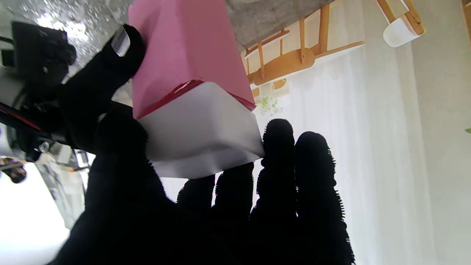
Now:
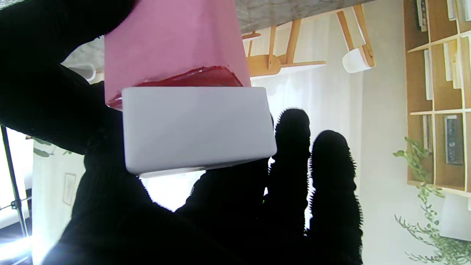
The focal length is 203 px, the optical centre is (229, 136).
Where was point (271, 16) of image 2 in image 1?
[297, 10]
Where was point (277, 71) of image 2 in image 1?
[312, 63]
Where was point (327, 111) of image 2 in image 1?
[374, 94]
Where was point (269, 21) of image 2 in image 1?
[295, 15]
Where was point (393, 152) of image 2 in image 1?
[465, 129]
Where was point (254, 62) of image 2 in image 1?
[287, 60]
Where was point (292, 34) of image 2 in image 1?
[322, 22]
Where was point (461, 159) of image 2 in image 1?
out of view
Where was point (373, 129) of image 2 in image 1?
[435, 105]
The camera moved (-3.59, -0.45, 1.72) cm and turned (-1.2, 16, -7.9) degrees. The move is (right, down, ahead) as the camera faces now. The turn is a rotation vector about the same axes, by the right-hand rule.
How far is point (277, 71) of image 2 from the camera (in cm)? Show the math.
In image 1: (312, 63)
Lens distortion: small
With the camera's turn undone = (312, 63) rotated by (1.2, -16, 7.9) degrees = (260, 71)
Disparity in x = 260 - 277 = -17 px
Pixels from centre = 260 - 229 = 31 px
Depth = (focal length × move right - pixels from centre × move ahead) / disparity = (203 × (-3.59) - 31 × 1.72) / (-17) = (-728.77 - 53.32) / (-17) = -782.09 / (-17) = 46.0 cm
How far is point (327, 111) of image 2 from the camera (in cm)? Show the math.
In image 1: (374, 94)
Lens distortion: small
With the camera's turn undone = (374, 94) rotated by (1.2, -16, 7.9) degrees = (305, 110)
Disparity in x = 305 - 327 = -22 px
Pixels from centre = 305 - 229 = 76 px
Depth = (focal length × move right - pixels from centre × move ahead) / disparity = (203 × (-3.59) - 76 × 1.72) / (-22) = (-728.77 - 130.72) / (-22) = -859.49 / (-22) = 39.1 cm
